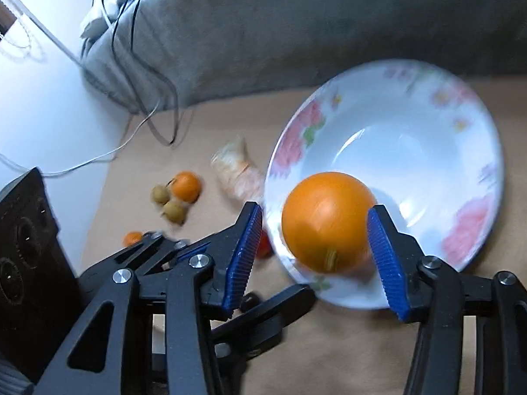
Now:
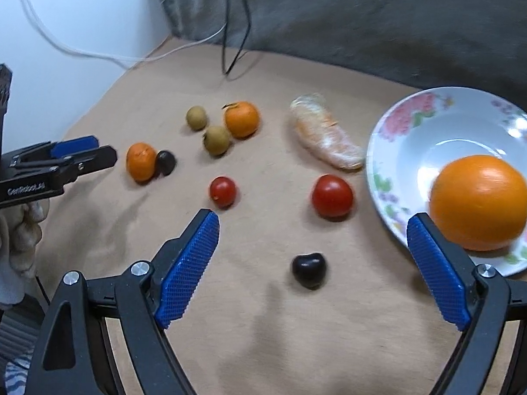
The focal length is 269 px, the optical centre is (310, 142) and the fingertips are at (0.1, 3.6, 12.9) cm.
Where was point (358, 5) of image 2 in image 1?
[226, 43]
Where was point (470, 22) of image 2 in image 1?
[323, 4]
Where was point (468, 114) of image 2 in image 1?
[364, 100]
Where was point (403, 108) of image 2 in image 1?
[291, 132]
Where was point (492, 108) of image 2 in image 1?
[387, 81]
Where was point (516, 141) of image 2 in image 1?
[429, 109]
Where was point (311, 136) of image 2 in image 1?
[227, 191]
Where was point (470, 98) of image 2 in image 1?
[359, 82]
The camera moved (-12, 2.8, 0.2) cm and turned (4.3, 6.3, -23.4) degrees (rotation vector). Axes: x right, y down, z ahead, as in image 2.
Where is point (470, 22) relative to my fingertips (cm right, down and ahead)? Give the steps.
In image 1: (323, 4)
Lens distortion: too large to triangulate
Depth ≈ 20.0 cm
Right of the camera ≈ 14.9 cm
Down from the camera ≈ -11.2 cm
Offset = (right, down, depth) - fingertips = (14.9, -11.2, 20.0) - (0.1, 3.6, 12.9) = (14.8, -14.8, 7.1) cm
Between the fingers? no
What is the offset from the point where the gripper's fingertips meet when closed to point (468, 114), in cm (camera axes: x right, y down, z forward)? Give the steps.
In image 1: (364, 100)
Lens distortion: too large to triangulate
Depth ≈ 22.5 cm
Right of the camera ≈ 15.1 cm
Down from the camera ≈ -2.7 cm
Offset = (right, down, depth) - fingertips = (15.1, -2.7, 22.5) - (0.1, 3.6, 12.9) = (15.0, -6.3, 9.6) cm
Between the fingers? no
